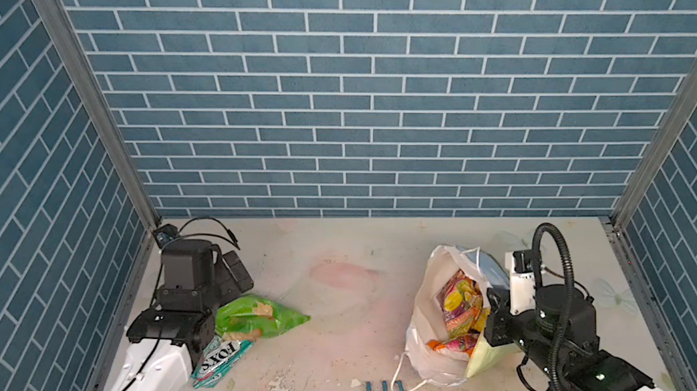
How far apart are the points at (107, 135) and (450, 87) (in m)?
0.74
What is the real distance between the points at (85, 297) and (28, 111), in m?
0.36
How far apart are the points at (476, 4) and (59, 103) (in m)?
0.79
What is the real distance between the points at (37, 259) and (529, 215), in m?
1.09
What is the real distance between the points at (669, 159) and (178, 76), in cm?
106.9
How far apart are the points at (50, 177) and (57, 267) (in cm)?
16.5
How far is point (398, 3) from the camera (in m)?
0.88
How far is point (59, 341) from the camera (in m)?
0.92
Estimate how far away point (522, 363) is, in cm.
70.7
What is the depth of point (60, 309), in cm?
91.6
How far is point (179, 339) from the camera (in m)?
0.56
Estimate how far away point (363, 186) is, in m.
1.21
